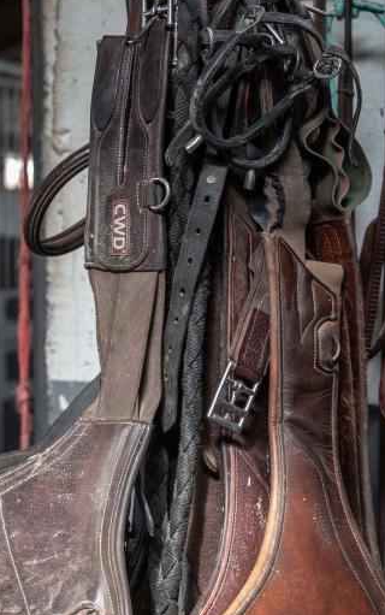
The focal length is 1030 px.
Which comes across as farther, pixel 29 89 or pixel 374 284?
pixel 29 89

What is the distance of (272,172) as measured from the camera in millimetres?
956

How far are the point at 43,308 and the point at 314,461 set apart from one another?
0.61 metres

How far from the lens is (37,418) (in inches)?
57.2

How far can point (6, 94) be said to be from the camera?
4.71 metres

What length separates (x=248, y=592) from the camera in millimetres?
859

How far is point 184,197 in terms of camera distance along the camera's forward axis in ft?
3.21

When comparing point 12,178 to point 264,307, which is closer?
point 264,307

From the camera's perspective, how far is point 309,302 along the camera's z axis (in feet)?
3.03

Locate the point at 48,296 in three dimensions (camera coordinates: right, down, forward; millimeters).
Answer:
(-200, -15, 1429)

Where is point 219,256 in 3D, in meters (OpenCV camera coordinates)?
(0.03, -0.05, 1.02)

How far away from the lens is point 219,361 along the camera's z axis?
3.48 feet

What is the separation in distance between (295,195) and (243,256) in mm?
83

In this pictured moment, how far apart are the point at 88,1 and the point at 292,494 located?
0.78m

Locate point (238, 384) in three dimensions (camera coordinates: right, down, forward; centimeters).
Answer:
(4, 7, 91)

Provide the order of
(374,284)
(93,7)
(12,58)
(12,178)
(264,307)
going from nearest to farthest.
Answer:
(264,307) → (374,284) → (93,7) → (12,178) → (12,58)

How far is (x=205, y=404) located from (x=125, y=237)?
205 mm

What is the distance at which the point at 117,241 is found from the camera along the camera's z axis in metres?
0.98

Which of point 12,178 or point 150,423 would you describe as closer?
point 150,423

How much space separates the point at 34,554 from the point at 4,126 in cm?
396

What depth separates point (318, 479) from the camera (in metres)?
0.93

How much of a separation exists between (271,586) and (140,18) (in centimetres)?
54

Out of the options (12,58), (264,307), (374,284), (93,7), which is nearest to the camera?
(264,307)
